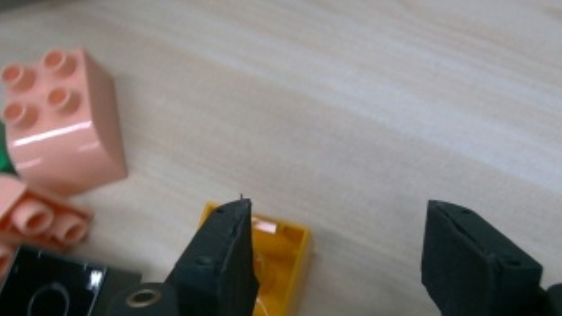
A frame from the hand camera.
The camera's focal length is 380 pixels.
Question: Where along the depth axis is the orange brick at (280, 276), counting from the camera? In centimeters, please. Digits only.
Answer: 10.6

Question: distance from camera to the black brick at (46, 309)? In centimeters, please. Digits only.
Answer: 11.0

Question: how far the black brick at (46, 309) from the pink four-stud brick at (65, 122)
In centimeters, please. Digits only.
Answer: 6.3

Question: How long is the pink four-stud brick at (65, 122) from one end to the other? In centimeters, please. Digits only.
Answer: 5.2

